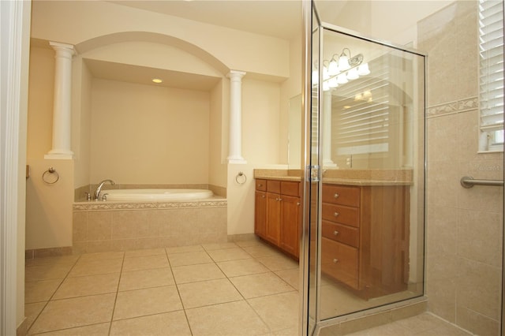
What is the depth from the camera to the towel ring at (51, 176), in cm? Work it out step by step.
Edge pixels: (43, 182), (57, 171)
Real span parallel to the image plane ≈ 16.5 cm
Apparent span = √((57 − 43)² + (182 − 171)²) = 18 px
Focal length ≈ 280 px
Depth = focal length × real span ÷ apparent span = 280 × 16.5 ÷ 18 = 256.7 cm
